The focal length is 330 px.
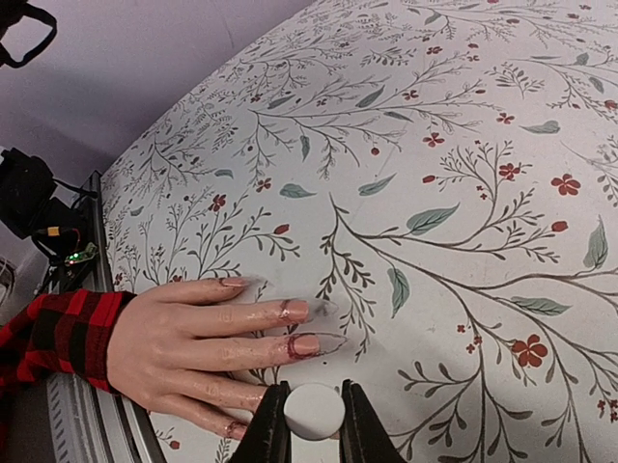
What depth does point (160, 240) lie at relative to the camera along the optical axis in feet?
0.92

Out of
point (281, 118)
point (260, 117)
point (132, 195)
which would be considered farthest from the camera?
point (132, 195)

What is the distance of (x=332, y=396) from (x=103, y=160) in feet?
2.10

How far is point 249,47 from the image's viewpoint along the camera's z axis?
52.8cm

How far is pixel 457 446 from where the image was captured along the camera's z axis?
10.5cm

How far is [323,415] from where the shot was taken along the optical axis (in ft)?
0.24

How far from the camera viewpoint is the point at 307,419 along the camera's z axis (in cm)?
7.3

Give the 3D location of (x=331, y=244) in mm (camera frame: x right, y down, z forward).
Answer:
(13, 9, 194)

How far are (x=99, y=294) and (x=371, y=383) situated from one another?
197 mm

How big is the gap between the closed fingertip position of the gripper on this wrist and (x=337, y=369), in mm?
58

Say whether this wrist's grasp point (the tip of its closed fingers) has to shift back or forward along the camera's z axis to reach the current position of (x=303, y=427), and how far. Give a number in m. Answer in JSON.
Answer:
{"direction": "back", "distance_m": 0.022}

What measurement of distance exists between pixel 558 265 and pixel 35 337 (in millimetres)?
361

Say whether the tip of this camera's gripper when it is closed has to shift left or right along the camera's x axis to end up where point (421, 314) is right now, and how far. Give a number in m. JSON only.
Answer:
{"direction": "right", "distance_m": 0.051}

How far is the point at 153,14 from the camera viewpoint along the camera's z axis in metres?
0.47

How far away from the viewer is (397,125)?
231 millimetres

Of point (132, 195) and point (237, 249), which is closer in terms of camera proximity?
point (237, 249)

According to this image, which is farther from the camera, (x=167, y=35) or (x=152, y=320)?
(x=167, y=35)

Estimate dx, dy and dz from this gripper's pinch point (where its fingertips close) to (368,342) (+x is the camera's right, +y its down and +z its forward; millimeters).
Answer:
(26, 2, 57)

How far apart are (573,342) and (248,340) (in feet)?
0.49

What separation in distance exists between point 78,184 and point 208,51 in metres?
0.37

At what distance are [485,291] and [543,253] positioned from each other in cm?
3.7

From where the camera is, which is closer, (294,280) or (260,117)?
(294,280)

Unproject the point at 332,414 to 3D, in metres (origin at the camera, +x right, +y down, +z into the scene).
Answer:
(0.006, 0.046, 0.073)

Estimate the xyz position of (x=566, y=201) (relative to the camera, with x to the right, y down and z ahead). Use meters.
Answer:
(0.138, -0.015, 0.140)

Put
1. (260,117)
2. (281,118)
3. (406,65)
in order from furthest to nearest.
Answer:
(260,117), (281,118), (406,65)

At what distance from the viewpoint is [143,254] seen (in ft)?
0.93

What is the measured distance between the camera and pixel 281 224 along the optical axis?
223 millimetres
